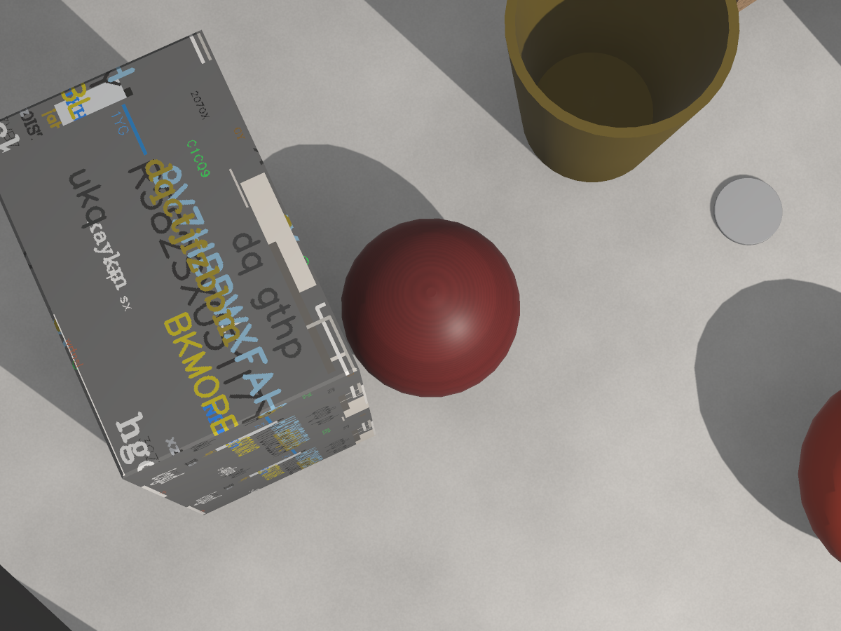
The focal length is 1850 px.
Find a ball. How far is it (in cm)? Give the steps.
Position in the image: (430, 307)
Edge pixels: (341, 308), (519, 308)
Span in the image = 519 - 341 = 178 px
True span ≈ 5.5 cm
Distance = focal length · true span / span in the image = 1850 · 5.5 / 178 = 57.2 cm
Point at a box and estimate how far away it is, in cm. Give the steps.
Position in the image: (179, 281)
Edge pixels: (59, 336), (294, 231)
Span in the image = √((294 - 59)² + (336 - 231)²) = 257 px
True span ≈ 6.2 cm
Distance = focal length · true span / span in the image = 1850 · 6.2 / 257 = 44.6 cm
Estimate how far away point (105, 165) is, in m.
0.450
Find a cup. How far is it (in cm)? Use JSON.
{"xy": [614, 76], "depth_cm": 62.2}
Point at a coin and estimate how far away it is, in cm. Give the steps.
Position in the image: (748, 211)
Edge pixels: (732, 181), (762, 241)
Span in the image = √((762 - 732)² + (241 - 181)²) = 67 px
True span ≈ 2.3 cm
Distance = focal length · true span / span in the image = 1850 · 2.3 / 67 = 63.5 cm
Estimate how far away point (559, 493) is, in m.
0.604
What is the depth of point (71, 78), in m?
0.627
